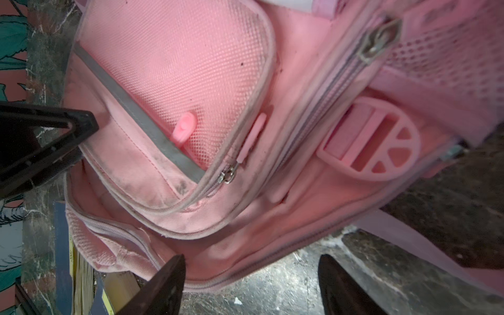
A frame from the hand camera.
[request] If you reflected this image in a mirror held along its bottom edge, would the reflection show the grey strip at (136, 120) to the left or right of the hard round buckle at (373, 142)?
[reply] left
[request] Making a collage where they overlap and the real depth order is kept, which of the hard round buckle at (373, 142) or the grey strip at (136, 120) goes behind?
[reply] the grey strip
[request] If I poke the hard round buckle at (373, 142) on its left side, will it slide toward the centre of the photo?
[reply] no
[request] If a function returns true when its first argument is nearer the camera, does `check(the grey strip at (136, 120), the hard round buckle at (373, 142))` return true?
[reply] no
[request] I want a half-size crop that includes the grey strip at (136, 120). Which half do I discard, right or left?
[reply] right
